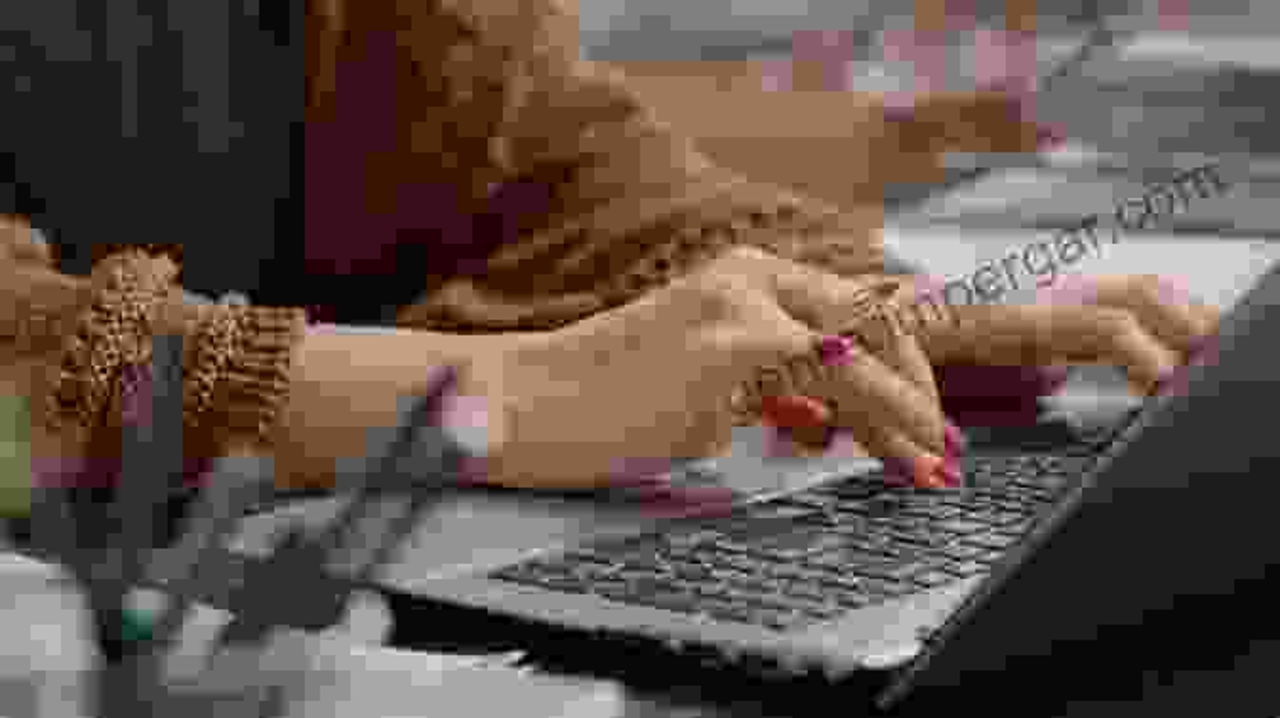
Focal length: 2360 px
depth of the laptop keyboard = 917 mm
